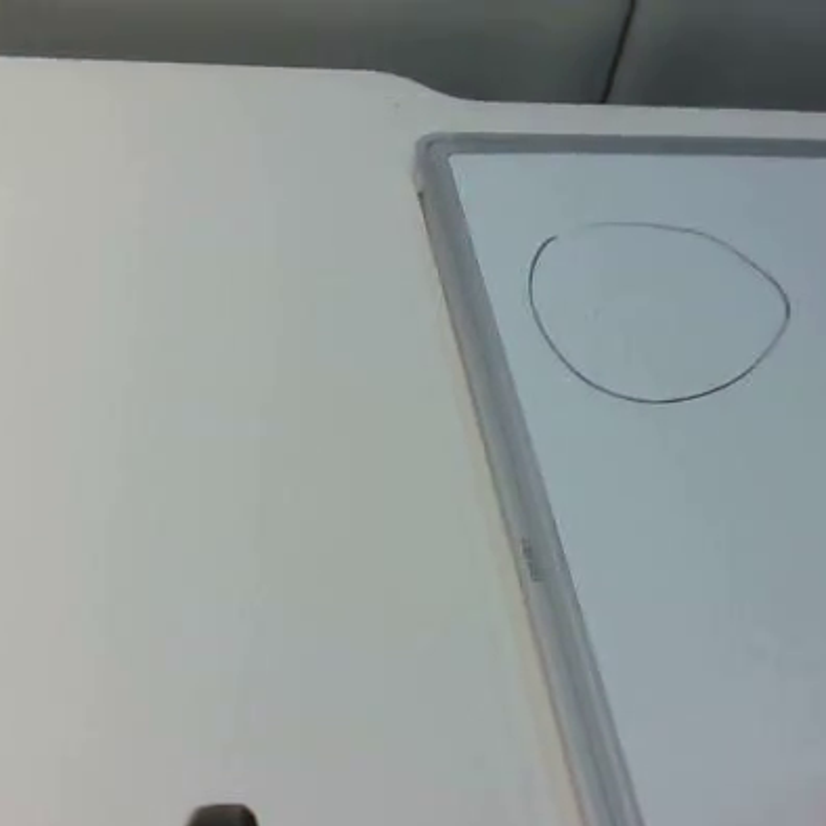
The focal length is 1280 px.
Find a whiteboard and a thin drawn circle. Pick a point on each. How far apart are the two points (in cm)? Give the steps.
Whiteboard: at (724, 344), depth ~ 59.8 cm
Thin drawn circle: at (674, 229), depth ~ 65.7 cm
Gap across the image ~ 6.7 cm
Depth gap = 65.7 - 59.8 = 5.9 cm
Total distance = sqrt(gap across the image**2 + depth gap**2) = sqrt(6.7**2 + 5.9**2) = 8.9 cm
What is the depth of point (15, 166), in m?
0.655
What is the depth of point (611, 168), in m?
0.690
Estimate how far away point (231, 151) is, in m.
0.680
